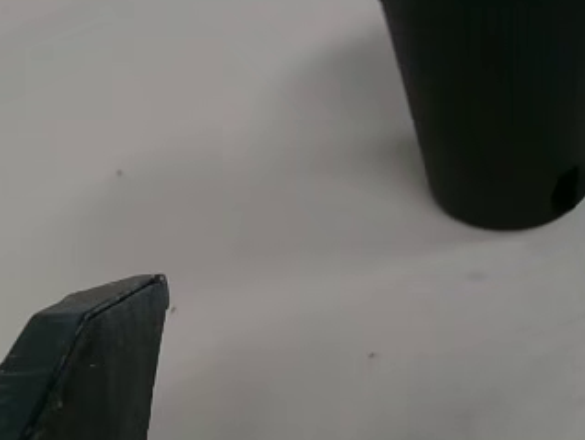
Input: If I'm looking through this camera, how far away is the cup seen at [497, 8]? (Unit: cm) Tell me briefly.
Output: Seen from the camera, the cup seen at [497, 8] lies at a depth of 16.4 centimetres.
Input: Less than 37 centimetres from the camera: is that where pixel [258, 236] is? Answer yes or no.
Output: yes
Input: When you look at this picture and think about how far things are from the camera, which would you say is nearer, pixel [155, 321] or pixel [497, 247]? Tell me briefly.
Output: Looking at pixel [155, 321] and pixel [497, 247], what sits nearer the lens is pixel [155, 321].
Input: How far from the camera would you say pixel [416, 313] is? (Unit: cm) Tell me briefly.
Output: Pixel [416, 313] lies at roughly 20.6 centimetres from the camera.
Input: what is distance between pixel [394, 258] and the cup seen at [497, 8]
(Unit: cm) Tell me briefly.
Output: The distance from pixel [394, 258] to the cup seen at [497, 8] is 8.6 centimetres.
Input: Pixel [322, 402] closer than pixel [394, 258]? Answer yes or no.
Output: yes
